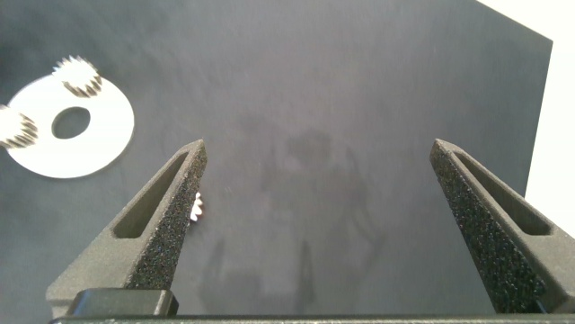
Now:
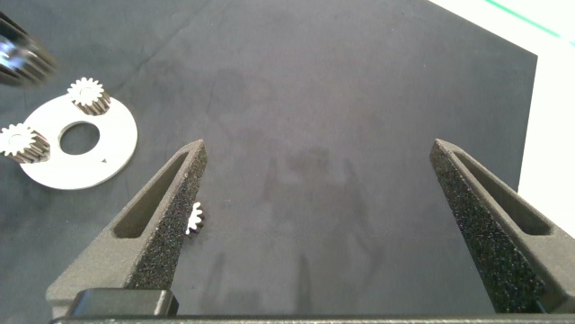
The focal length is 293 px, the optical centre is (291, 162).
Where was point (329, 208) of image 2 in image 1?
[333, 198]
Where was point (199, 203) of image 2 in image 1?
[198, 194]
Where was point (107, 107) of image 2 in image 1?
[98, 88]
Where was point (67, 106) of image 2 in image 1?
[58, 88]
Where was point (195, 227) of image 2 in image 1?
[195, 218]
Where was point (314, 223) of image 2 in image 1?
[318, 214]
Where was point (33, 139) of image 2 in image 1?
[25, 126]
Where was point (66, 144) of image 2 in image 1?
[58, 129]
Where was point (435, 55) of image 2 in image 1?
[445, 38]
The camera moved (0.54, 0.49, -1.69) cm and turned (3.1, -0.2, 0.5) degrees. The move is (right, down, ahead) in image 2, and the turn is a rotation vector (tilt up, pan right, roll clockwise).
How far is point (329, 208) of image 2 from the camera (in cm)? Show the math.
In image 1: (333, 198)
Lens distortion: small
Corrected for the turn = (333, 198) rotated by (-3.1, 0.2, -0.5) degrees = (335, 214)
Shift in x = 335 - 329 = 6 px, too small to triangulate
Estimated depth ≈ 41.0 cm
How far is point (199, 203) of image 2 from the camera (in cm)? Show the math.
In image 1: (198, 194)
Lens distortion: small
Corrected for the turn = (198, 194) rotated by (-3.1, 0.2, -0.5) degrees = (199, 211)
Shift in y = 211 - 203 = 8 px, too small to triangulate
Estimated depth ≈ 38.1 cm
